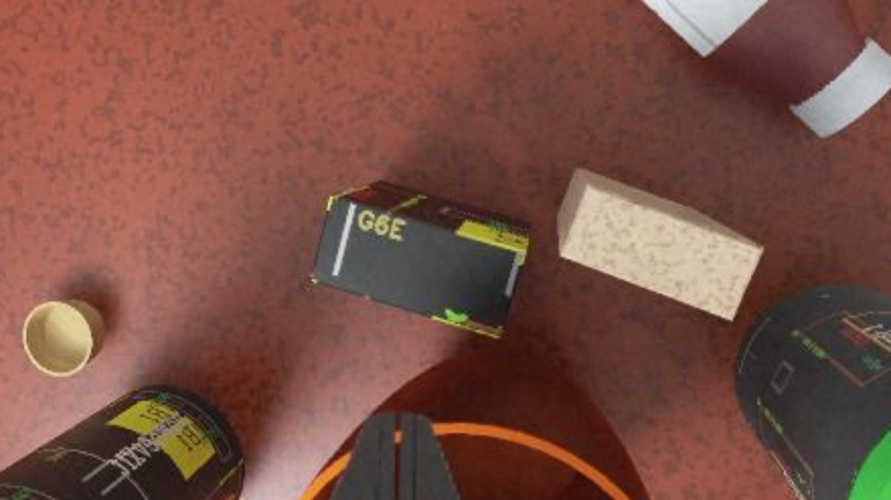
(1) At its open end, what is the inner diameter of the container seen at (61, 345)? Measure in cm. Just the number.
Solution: 2.8
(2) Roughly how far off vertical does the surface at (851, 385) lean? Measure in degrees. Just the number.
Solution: 0
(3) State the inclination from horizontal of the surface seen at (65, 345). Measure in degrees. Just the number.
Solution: 1
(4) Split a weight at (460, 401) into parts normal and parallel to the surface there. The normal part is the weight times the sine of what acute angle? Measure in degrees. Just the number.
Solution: 2
